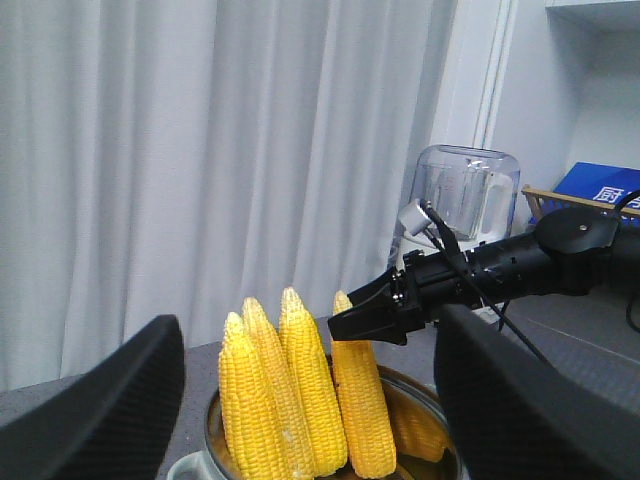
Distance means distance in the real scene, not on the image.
* **spatial distance pixel 491,182 to pixel 87,435:** 102.8 cm
* **spatial distance pixel 391,191 to pixel 559,156:** 80.6 cm
* **spatial distance pixel 450,424 to pixel 425,310:** 35.3 cm
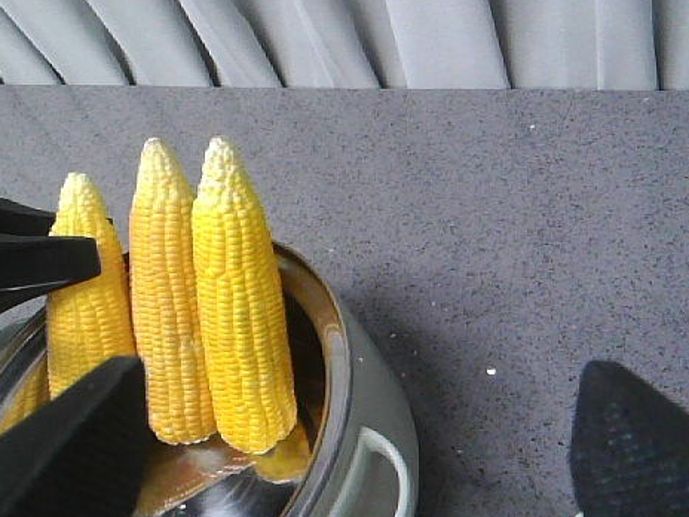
* **spatial distance pixel 462,204 to pixel 153,17:** 40.1 cm
* **spatial distance pixel 376,69 to pixel 103,77:** 37.5 cm
* **spatial distance pixel 74,375 to pixel 302,146:** 34.1 cm
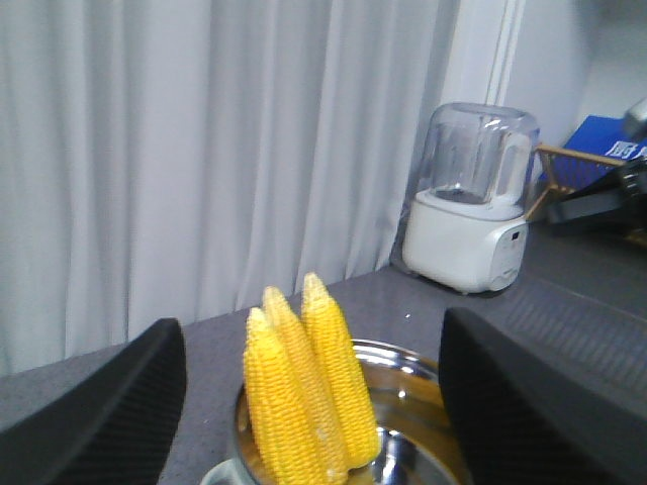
* **spatial distance pixel 342,181 to pixel 208,250:** 28.7 cm
* **spatial distance pixel 551,19 to pixel 264,456:** 126.9 cm
* **spatial distance pixel 629,98 to pixel 535,94:** 36.5 cm
